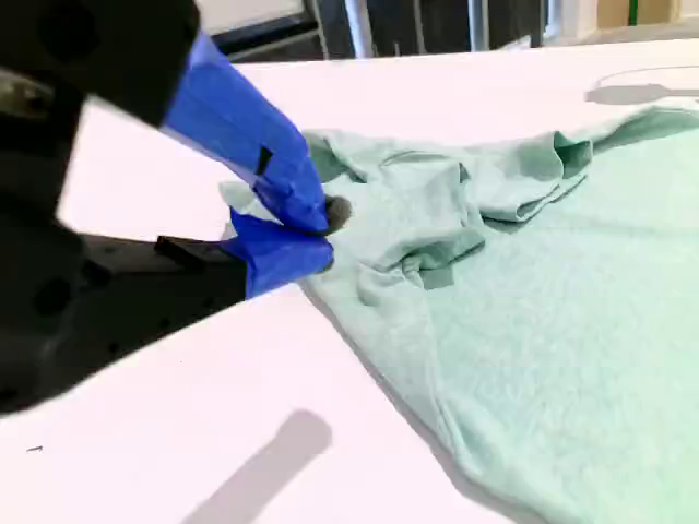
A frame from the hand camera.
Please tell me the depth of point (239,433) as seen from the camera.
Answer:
Somewhere near 7.0 inches.
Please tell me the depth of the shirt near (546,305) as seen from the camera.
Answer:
Somewhere near 8.0 inches.
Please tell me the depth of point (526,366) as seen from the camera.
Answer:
Somewhere near 6.9 inches.
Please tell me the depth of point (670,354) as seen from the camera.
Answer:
Somewhere near 6.8 inches.
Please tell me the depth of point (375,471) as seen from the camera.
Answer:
Somewhere near 6.1 inches.
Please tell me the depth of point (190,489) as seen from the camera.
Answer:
Somewhere near 6.4 inches.
